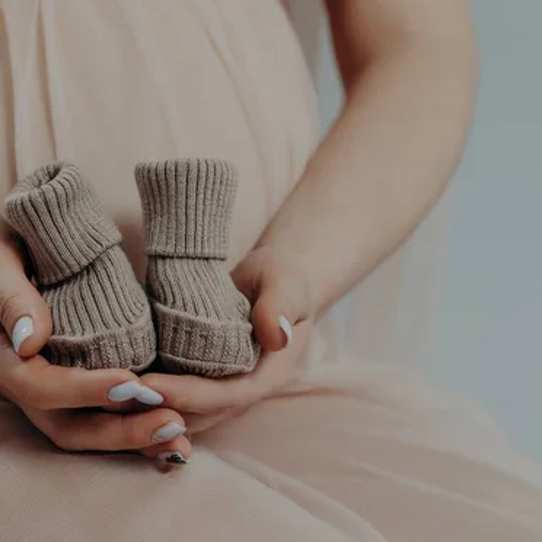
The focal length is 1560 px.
Tell me if the knitted baby bootie near (194, 267) is beyond 140 cm from the camera. (yes/no) Answer: No.
Less than 100 cm from the camera: is that where the spot at pixel (162, 56) is? (yes/no) Answer: Yes.
Please compute the straight-line distance between the spot at pixel (153, 75) and the knitted baby bootie near (194, 267). Give it in cm. Answer: The distance from the spot at pixel (153, 75) to the knitted baby bootie near (194, 267) is 13 cm.
At what distance from the camera does the spot at pixel (153, 75) appear? Give it in cm. Answer: The z-distance from the camera to the spot at pixel (153, 75) is 81 cm.
what depth is the spot at pixel (206, 47) at
Give it in cm. Answer: Seen from the camera, the spot at pixel (206, 47) lies at a depth of 83 cm.
